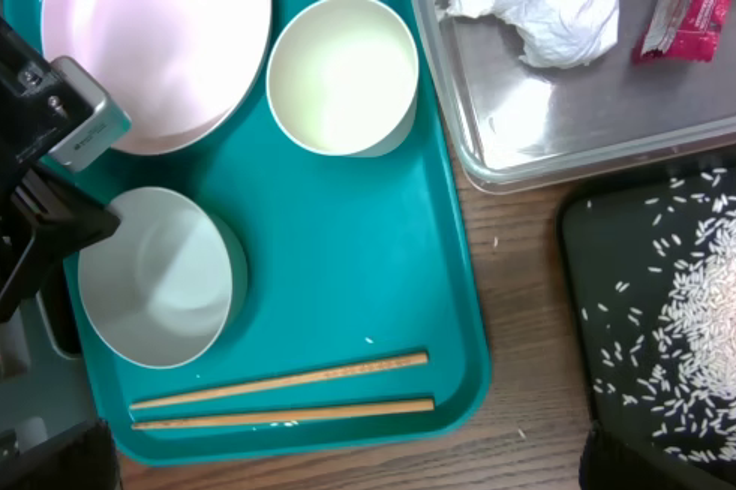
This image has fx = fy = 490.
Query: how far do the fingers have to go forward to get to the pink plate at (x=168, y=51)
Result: About 31.2 cm.
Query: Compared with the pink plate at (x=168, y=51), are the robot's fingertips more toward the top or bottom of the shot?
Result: Bottom.
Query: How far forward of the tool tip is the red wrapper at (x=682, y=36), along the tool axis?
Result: About 18.3 cm.
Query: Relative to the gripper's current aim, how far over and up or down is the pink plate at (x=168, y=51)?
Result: Left: 13.1 cm, then up: 6.8 cm.
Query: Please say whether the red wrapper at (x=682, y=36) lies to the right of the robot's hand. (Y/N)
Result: Y.
